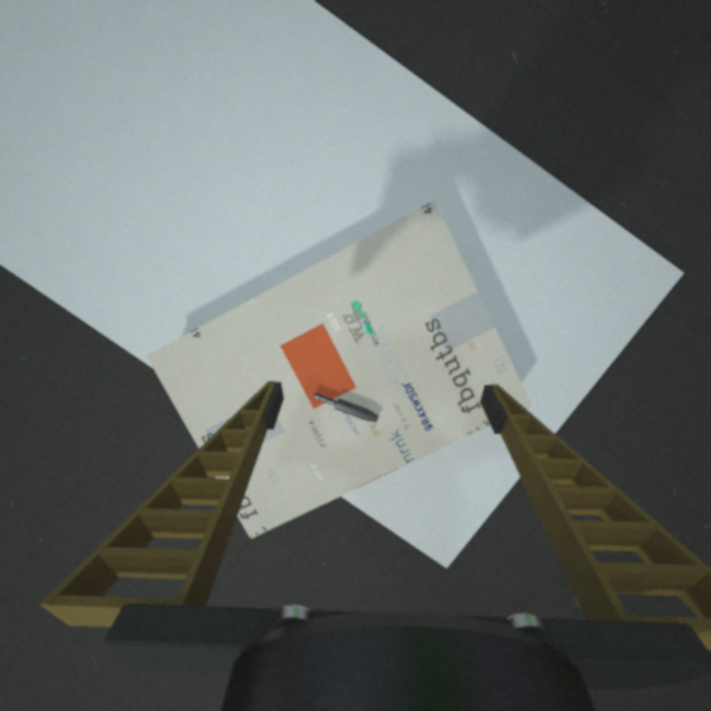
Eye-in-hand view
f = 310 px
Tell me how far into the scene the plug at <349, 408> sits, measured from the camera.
7.1 inches.
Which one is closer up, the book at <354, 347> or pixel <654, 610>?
The book at <354, 347>.
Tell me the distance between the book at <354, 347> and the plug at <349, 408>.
1.4 inches.
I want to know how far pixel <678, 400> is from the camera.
8.1 inches.
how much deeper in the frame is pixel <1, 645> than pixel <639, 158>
1.9 inches.
